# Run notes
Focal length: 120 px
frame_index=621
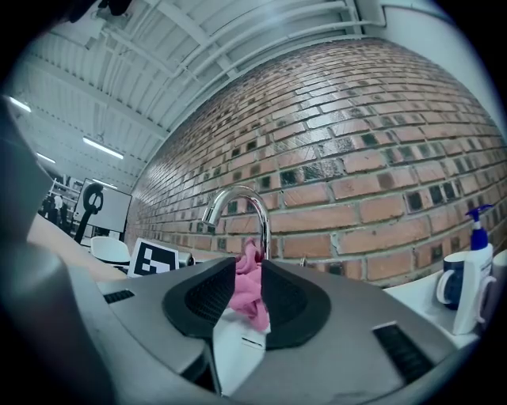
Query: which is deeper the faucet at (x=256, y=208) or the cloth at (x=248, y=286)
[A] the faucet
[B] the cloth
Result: A
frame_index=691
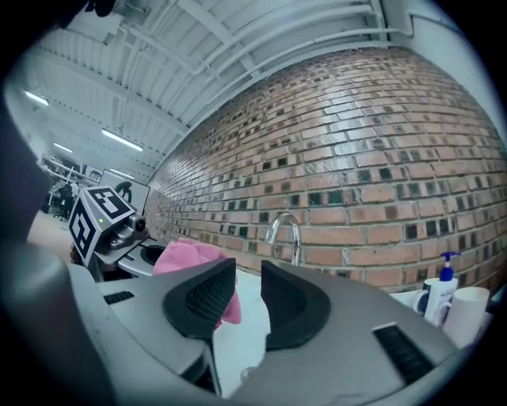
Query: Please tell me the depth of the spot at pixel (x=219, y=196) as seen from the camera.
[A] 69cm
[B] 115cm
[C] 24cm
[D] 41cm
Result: A
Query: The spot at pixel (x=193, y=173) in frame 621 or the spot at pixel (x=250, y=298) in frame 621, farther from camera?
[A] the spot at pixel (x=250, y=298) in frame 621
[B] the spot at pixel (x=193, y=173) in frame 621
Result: B
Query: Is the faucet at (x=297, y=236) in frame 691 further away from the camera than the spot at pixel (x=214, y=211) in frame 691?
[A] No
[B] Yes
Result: A
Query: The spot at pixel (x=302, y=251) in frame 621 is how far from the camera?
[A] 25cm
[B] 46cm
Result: A
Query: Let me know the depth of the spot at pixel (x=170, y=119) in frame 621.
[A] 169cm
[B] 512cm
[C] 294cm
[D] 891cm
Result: A
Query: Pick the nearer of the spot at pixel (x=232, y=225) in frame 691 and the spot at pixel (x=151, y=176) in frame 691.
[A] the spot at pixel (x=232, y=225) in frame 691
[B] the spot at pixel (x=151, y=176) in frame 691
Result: A
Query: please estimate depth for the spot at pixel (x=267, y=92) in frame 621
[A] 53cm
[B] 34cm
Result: A
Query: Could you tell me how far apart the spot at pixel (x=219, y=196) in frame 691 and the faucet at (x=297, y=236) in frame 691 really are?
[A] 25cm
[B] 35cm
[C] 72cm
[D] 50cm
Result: D
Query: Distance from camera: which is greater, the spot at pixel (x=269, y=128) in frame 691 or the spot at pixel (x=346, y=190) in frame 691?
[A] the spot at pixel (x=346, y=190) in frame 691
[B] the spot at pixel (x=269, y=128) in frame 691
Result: B
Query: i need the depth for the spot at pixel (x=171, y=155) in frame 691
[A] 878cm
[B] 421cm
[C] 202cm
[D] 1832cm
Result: C
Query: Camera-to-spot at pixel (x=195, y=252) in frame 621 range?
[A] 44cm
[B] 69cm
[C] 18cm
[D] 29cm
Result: A
